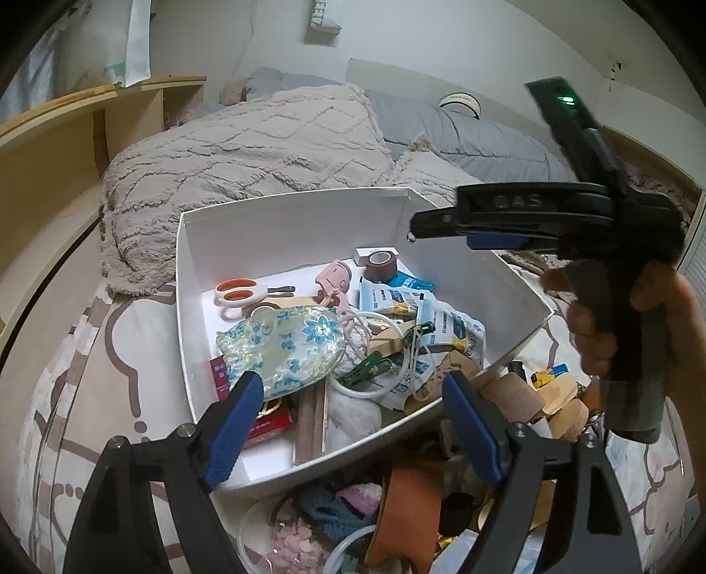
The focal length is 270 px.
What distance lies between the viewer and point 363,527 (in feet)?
0.442

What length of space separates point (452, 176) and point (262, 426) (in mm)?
631

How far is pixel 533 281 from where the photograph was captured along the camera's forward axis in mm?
420

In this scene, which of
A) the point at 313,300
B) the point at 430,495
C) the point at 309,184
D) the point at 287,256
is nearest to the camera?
the point at 430,495

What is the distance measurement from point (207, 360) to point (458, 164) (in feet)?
2.680

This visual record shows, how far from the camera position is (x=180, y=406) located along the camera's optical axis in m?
0.197

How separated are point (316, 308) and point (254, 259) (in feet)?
0.459

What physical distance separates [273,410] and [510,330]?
0.849 ft

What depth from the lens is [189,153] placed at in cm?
34.7

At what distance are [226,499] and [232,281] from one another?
0.251m

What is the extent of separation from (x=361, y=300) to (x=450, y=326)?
0.346 ft

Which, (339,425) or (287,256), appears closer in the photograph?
(339,425)

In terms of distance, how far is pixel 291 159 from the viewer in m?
0.450

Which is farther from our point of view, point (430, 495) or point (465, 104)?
point (465, 104)

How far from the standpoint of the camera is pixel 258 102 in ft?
1.538

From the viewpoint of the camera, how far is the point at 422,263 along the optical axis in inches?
14.98

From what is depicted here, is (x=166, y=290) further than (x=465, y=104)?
No

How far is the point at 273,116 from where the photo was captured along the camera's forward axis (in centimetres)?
45.9

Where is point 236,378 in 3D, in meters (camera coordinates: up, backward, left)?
(-0.060, -0.196, 0.090)

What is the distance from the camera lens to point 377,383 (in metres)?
0.234

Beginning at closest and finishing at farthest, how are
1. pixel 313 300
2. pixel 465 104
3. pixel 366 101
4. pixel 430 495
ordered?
pixel 430 495 < pixel 313 300 < pixel 366 101 < pixel 465 104

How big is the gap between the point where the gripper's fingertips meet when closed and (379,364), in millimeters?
122

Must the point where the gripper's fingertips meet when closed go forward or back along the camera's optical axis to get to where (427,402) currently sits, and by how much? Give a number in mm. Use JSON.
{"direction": "forward", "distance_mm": 78}

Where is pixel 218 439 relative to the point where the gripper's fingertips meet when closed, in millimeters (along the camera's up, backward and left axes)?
(-10, 57, 43)

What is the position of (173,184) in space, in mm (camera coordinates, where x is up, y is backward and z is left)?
(170, -304, 255)

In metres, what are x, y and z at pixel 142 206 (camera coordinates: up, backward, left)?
(0.133, -0.278, 0.288)

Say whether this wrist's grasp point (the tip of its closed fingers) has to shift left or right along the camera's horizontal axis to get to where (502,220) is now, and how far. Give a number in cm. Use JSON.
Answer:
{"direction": "right", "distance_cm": 7.0}
